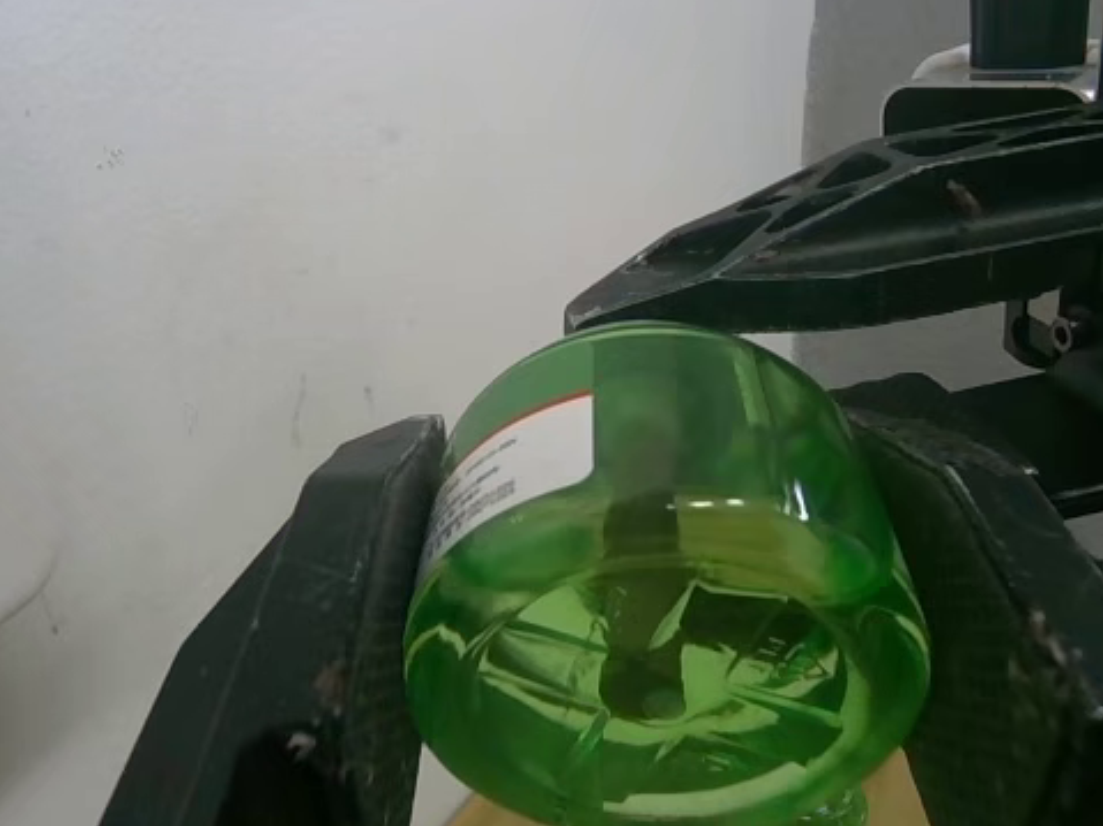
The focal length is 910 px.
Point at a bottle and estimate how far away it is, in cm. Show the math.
Location: (666, 640)
Edges: (420, 580), (908, 580)
Apparent size = 908 - 420 = 488 px
Real size ~ 3.8 cm
Depth = focal length * real size / apparent size = 910 * 3.8 / 488 = 7.1 cm
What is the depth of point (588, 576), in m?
0.069
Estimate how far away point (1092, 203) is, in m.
0.100
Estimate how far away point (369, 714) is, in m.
0.063
